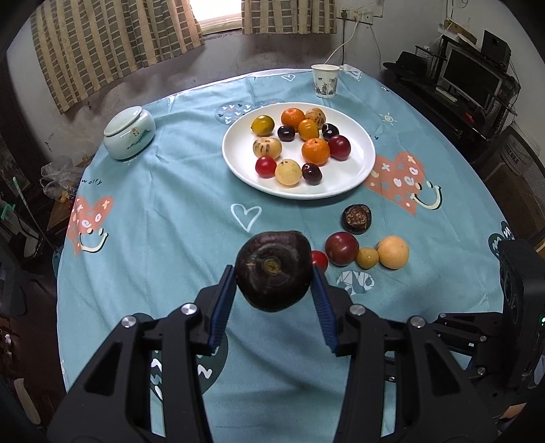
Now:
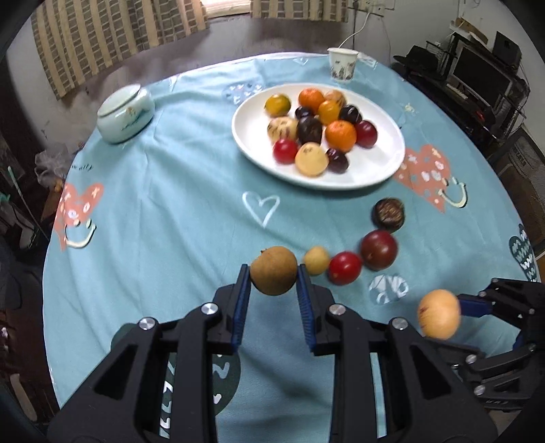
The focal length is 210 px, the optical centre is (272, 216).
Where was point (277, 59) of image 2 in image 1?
[266, 77]
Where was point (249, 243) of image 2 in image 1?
[236, 245]
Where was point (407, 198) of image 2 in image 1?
[376, 204]
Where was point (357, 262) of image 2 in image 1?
[324, 259]
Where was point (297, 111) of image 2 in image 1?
[279, 129]
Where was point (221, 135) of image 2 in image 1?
[214, 153]
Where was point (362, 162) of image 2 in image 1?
[335, 173]
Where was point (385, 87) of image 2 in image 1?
[366, 98]
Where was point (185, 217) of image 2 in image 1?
[185, 225]
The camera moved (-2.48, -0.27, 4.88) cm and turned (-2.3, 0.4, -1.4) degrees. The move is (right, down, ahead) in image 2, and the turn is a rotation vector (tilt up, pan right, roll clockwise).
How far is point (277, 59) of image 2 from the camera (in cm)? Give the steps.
Same point in image 1: (266, 77)
Lens distortion: too large to triangulate
Depth by eye ≈ 46.9 cm
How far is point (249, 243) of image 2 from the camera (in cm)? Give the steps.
Same point in image 1: (236, 245)
Lens distortion: small
Corrected for the turn = (236, 245) rotated by (2.3, -0.4, 1.4) degrees = (234, 236)
Disparity in x = 234 - 249 = -15 px
Pixels from centre = 234 - 272 = -38 px
Depth = (focal length · move right - pixels from centre · move ahead) / disparity = (210 · (-2.48) - (-38) · 4.88) / (-15) = (-520.8 - (-185.44)) / (-15) = -335.36 / (-15) = 22.4 cm
